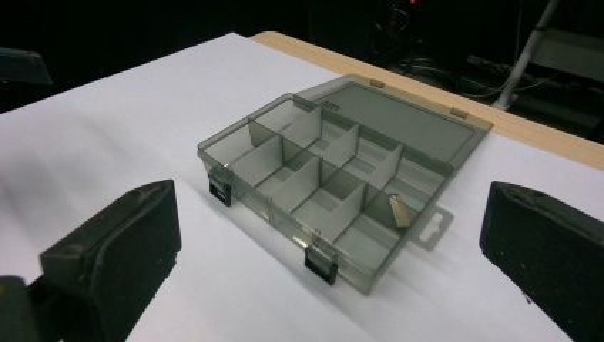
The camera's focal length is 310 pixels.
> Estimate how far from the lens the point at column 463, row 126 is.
~36.5 cm
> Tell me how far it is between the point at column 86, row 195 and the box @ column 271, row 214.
~19.1 cm
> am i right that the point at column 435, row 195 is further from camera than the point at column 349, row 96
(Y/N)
N
